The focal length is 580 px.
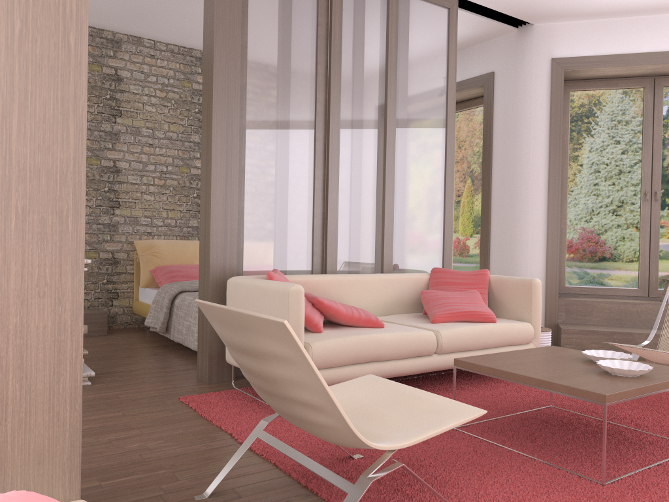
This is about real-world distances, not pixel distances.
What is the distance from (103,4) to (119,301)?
303 cm

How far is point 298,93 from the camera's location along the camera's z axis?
14.6ft

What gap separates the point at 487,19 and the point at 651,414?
4.03 metres

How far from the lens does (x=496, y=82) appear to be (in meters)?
6.23

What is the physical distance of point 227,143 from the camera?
401 cm

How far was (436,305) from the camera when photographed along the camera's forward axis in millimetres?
4260

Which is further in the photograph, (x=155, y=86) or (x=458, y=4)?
(x=155, y=86)

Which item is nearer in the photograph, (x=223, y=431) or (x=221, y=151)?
(x=223, y=431)

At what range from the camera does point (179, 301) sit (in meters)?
5.15

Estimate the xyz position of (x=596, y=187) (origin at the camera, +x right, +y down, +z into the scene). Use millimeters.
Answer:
(2733, -664, 6037)

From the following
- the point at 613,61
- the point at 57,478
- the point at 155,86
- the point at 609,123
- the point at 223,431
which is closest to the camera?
the point at 57,478

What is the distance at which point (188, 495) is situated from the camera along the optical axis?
223 cm

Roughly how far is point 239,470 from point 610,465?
5.39ft

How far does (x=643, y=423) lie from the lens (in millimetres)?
3238

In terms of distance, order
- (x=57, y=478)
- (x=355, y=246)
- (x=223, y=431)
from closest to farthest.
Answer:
(x=57, y=478) < (x=223, y=431) < (x=355, y=246)

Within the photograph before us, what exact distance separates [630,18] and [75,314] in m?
6.15

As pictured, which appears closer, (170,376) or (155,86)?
(170,376)

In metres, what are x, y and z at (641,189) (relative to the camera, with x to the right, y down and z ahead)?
(3.14, -0.62, 5.93)

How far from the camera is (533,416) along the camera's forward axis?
334 centimetres

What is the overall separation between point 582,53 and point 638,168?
1312mm

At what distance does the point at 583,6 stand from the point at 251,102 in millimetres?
3373

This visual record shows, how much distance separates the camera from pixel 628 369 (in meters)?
2.67

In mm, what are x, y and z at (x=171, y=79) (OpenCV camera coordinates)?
(-1874, -1972, 6661)
